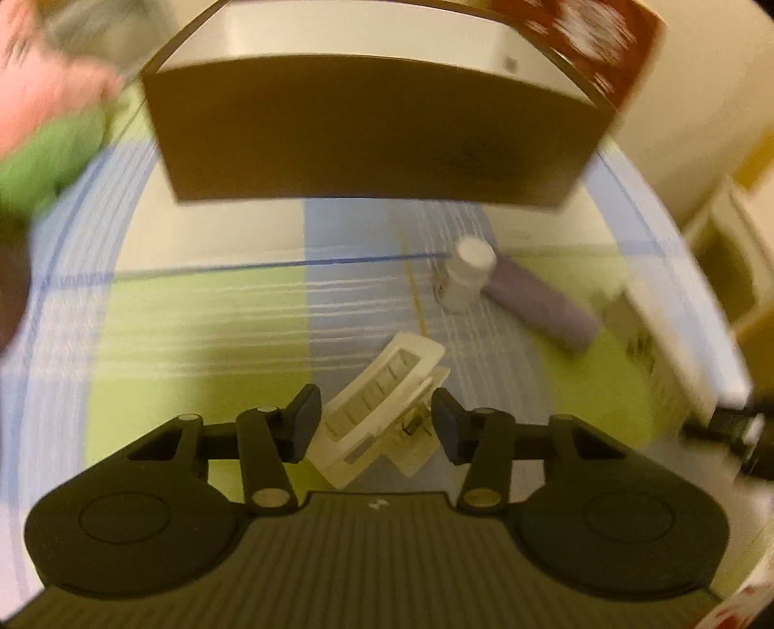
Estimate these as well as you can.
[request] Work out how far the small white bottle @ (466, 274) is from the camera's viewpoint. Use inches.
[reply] The camera is 8.2 in from the small white bottle @ (466, 274).
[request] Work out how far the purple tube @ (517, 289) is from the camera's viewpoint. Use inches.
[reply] The camera is 9.4 in from the purple tube @ (517, 289).
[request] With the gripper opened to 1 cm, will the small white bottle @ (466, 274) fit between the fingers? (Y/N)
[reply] N
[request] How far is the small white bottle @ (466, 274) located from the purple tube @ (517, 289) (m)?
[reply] approx 0.056 m
